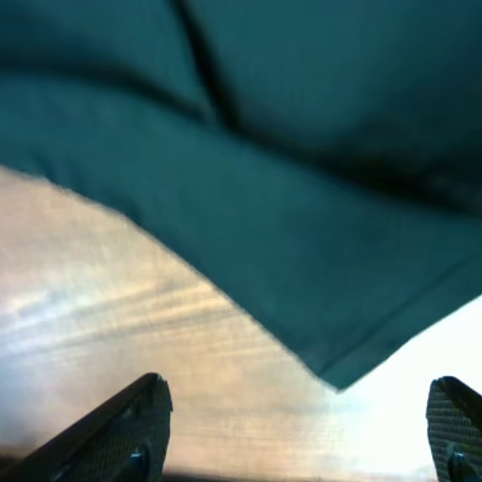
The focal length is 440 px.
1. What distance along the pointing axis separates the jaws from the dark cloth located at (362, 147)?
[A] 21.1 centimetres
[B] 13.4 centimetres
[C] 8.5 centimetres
B
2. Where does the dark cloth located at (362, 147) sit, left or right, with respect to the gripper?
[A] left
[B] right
B
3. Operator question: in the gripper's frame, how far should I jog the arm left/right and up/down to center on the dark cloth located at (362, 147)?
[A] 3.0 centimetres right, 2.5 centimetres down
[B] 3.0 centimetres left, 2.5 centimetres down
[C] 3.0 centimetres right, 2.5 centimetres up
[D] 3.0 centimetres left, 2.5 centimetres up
C
